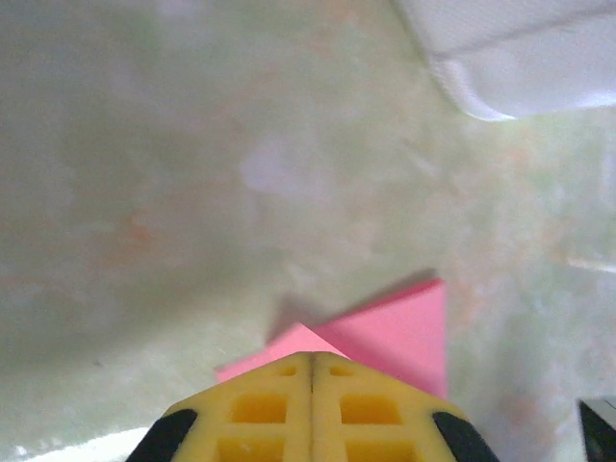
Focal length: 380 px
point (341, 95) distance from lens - 12.3 centimetres
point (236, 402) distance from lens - 7.0 centimetres
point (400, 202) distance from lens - 14.4 centimetres
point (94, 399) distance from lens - 9.7 centimetres
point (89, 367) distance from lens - 9.5 centimetres
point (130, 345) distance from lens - 10.0 centimetres
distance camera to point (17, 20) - 7.8 centimetres
